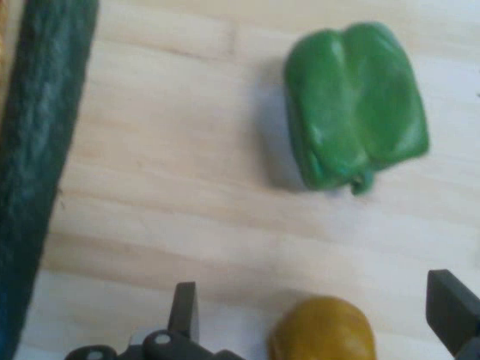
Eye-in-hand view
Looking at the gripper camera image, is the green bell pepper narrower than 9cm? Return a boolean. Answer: true
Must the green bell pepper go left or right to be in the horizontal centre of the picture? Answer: left
